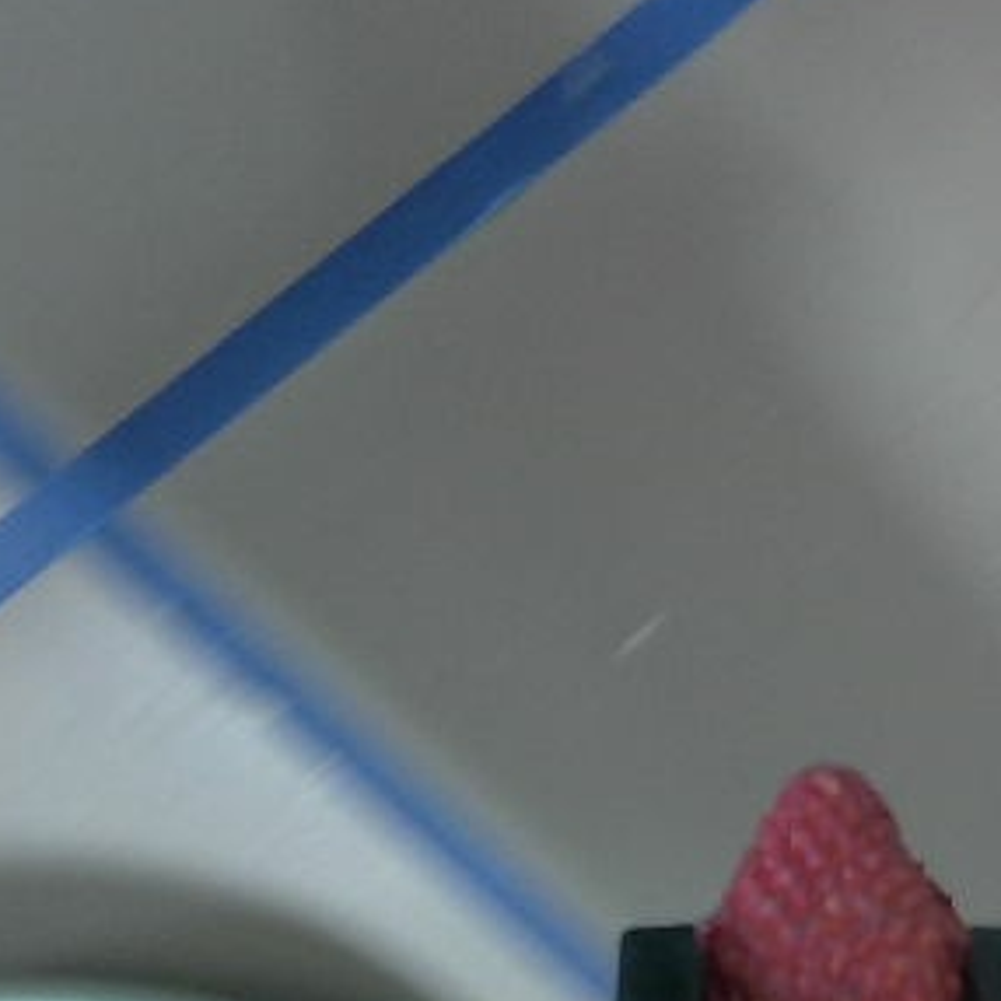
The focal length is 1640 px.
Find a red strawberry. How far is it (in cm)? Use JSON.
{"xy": [827, 943], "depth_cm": 14.8}
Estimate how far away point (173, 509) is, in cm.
23.9
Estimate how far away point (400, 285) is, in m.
0.232
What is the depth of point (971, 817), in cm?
29.2
